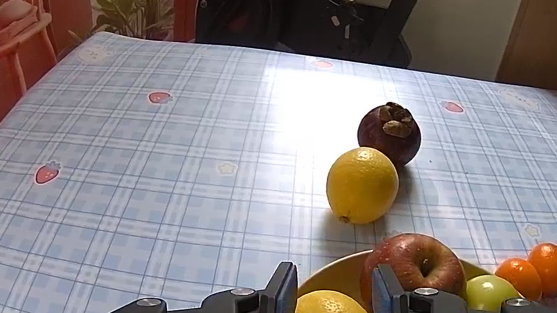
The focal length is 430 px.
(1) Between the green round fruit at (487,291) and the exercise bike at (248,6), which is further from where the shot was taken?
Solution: The exercise bike is farther.
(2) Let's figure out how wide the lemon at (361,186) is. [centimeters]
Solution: Maybe 6 cm.
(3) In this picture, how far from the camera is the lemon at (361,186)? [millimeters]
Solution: The depth is 315 mm.
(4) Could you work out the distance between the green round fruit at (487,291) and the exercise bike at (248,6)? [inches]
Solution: Straight line: 47 in.
